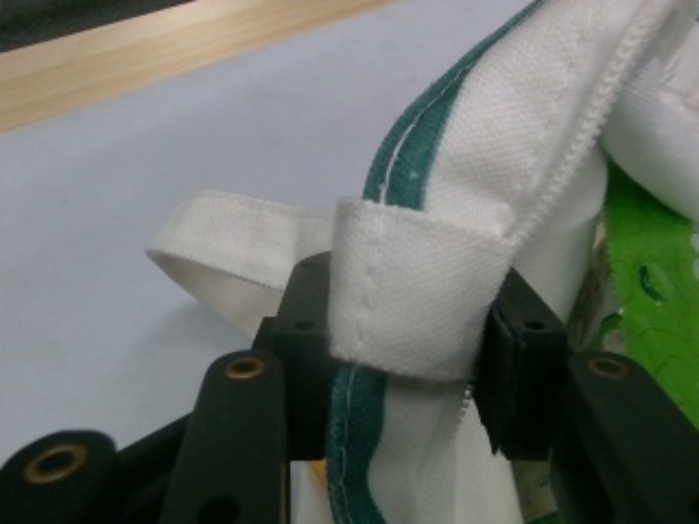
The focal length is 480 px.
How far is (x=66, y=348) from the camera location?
0.695 ft

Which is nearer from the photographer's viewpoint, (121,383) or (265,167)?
(121,383)

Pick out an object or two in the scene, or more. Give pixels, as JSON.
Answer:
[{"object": "green box", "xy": [660, 289]}]

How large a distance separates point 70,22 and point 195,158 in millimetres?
1130

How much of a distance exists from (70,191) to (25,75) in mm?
95

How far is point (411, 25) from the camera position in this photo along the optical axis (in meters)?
0.329

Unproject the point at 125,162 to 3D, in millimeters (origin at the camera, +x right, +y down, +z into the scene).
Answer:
(-119, -53, 252)

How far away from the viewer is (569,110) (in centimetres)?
7.8

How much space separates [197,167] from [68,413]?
135mm

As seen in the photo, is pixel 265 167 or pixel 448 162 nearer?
pixel 448 162

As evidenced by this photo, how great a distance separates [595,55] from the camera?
0.256 feet

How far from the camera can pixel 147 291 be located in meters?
0.227

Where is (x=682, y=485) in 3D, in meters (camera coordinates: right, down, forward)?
(0.036, 0.024, 0.050)

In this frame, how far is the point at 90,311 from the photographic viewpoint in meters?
0.219

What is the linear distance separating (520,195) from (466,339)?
0.026 meters

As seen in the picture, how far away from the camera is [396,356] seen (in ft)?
0.260

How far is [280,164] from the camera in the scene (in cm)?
26.8

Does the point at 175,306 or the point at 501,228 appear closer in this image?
the point at 501,228
